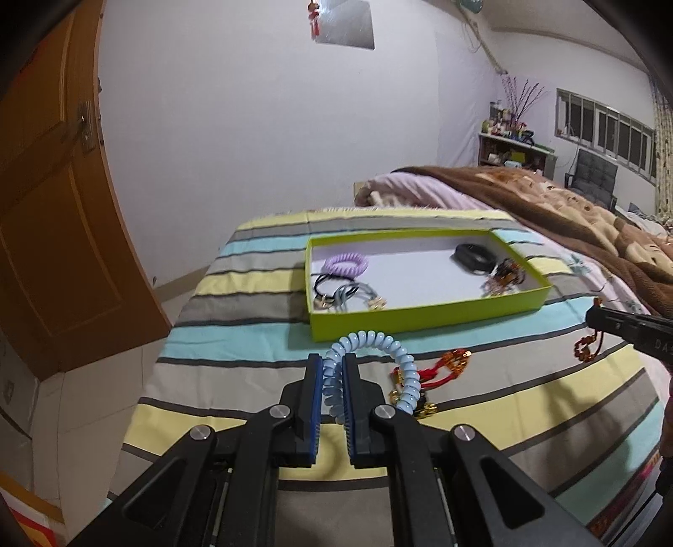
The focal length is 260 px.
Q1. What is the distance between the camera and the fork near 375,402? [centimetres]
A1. Not visible.

